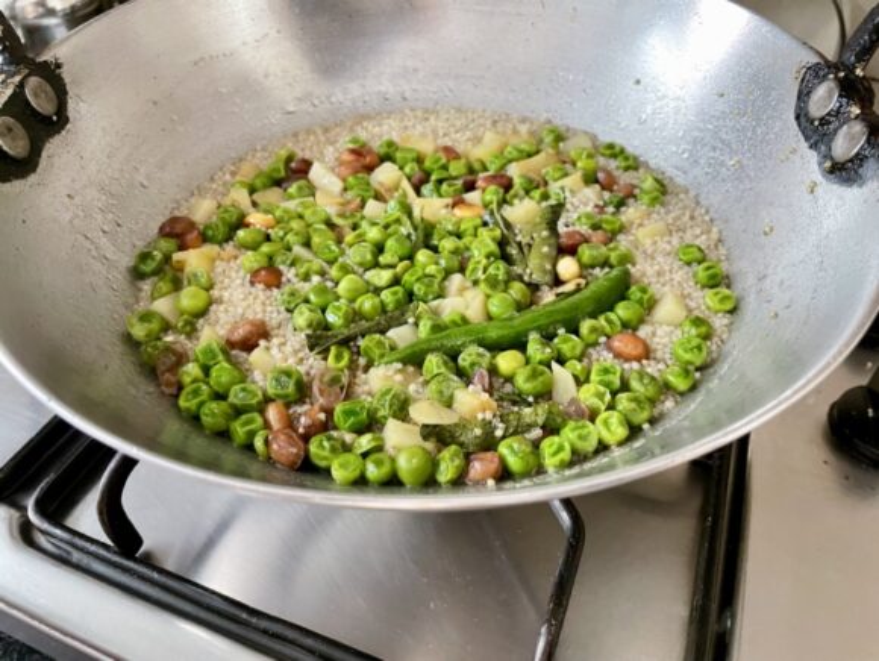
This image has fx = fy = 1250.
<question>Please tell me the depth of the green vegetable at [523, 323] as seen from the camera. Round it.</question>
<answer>14 inches</answer>
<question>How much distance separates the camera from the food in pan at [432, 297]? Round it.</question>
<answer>15 inches</answer>
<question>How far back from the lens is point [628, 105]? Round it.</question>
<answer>17 inches</answer>
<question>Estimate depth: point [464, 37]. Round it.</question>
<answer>17 inches</answer>
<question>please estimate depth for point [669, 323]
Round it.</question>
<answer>14 inches</answer>
